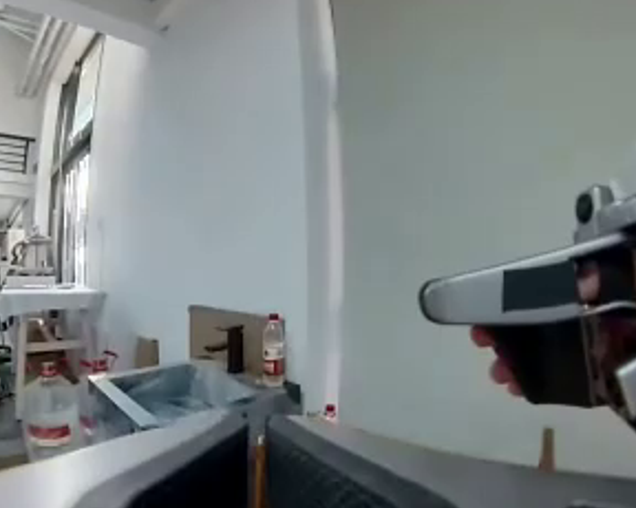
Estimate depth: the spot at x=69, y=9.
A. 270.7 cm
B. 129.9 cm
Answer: B.
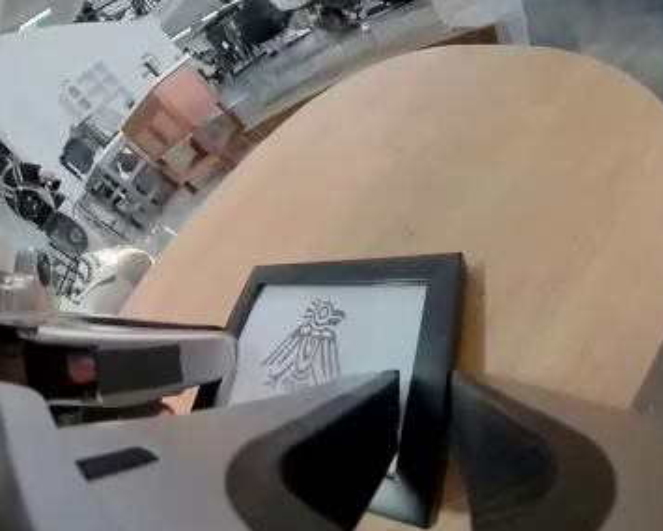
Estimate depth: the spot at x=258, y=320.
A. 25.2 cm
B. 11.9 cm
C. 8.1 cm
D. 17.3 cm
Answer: D.
